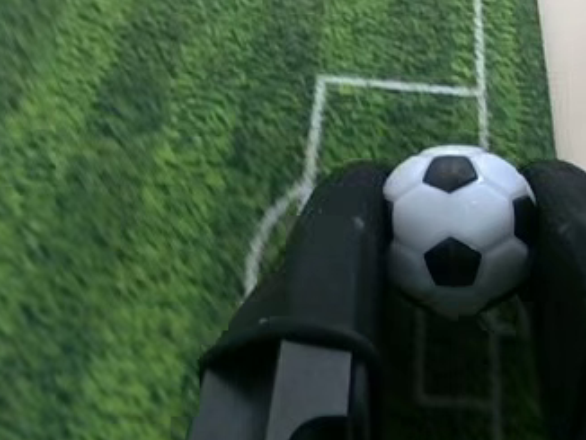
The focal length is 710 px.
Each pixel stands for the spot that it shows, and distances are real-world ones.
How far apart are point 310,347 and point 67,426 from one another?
4.6 cm

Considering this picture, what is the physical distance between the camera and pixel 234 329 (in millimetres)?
67

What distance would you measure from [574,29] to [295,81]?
56 millimetres

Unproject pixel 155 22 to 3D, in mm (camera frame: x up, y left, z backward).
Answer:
(36, 25, -132)

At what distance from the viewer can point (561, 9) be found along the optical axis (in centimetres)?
13.3

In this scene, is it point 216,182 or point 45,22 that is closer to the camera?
point 216,182

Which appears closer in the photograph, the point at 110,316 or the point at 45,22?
the point at 110,316

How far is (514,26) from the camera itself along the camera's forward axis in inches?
5.11

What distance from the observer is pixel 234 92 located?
122 millimetres

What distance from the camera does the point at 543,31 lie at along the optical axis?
0.130m

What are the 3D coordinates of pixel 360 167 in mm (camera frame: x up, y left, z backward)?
(7, -9, -93)

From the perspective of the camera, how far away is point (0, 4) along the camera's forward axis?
137 mm

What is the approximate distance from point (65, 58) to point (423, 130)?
0.064 m

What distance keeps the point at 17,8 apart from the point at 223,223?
6.3cm

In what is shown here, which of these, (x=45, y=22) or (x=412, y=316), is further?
(x=45, y=22)

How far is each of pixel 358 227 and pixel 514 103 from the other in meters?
0.057

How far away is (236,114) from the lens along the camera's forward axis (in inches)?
4.71

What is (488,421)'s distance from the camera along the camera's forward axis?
3.45 inches

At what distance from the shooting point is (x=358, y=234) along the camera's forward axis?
7.6 cm

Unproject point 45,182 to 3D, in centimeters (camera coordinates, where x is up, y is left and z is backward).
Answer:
(0.6, 3.7, -11.5)

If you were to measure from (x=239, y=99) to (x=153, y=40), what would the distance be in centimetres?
2.2
